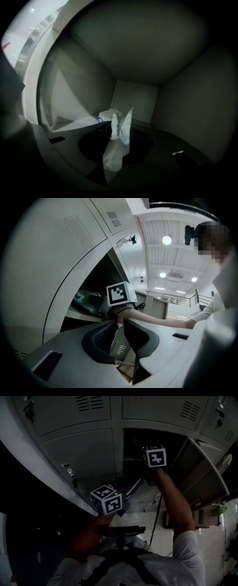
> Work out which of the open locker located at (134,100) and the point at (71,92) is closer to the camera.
The point at (71,92)
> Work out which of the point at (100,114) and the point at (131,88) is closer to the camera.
The point at (100,114)
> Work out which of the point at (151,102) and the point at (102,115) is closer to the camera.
The point at (102,115)
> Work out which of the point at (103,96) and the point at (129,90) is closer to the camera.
The point at (103,96)
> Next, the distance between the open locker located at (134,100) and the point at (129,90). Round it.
~3 in
